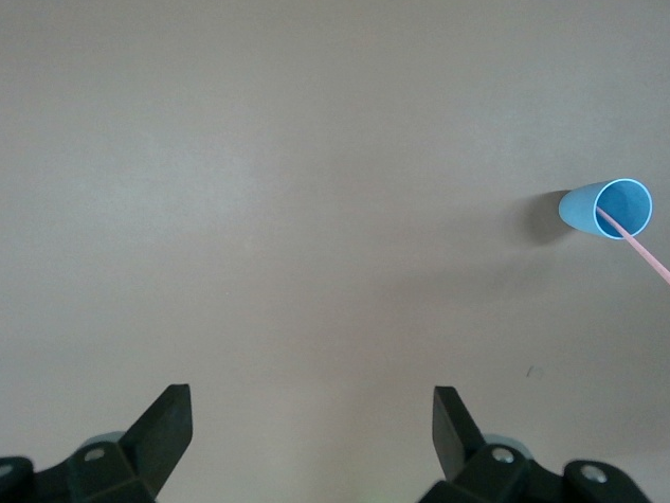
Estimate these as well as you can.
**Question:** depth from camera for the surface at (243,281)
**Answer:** About 0.63m

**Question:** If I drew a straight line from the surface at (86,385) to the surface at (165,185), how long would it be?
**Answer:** About 0.34m

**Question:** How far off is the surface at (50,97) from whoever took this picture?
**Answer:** About 0.59m

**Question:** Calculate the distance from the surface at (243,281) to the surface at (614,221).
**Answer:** About 0.52m

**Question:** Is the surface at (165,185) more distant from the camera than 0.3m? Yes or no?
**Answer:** Yes

